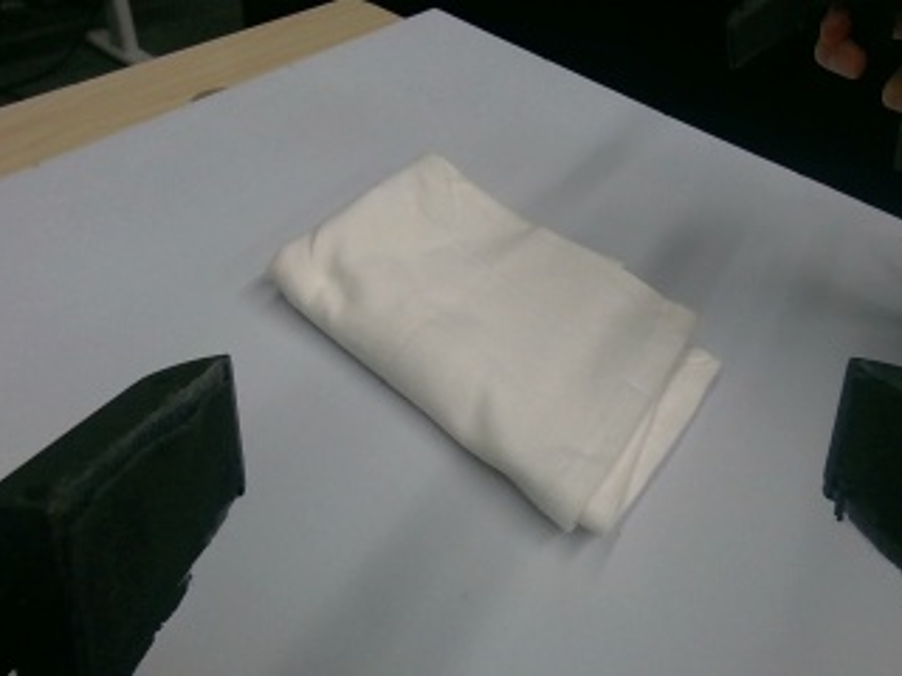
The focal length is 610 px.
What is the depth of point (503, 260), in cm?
32.8
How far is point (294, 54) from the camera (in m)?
0.533
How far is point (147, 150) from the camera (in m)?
0.374
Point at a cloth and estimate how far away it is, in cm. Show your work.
Location: (489, 330)
Opposite edges: (359, 201), (642, 433)
Apparent size = √((642 − 359)² + (433 − 201)²) = 366 px
Physical size ≈ 18.6 cm
Depth = focal length × physical size / apparent size = 610 × 18.6 / 366 = 31.0 cm
